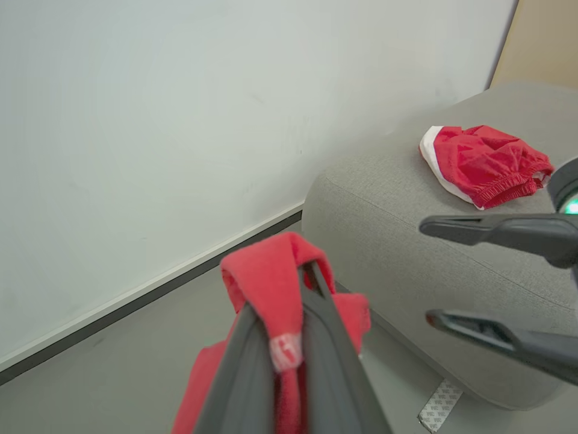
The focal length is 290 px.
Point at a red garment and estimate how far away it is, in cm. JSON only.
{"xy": [488, 167], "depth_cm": 45.7}
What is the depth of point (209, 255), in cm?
84.6
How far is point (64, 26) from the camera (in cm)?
43.6
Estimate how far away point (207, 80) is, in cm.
61.1
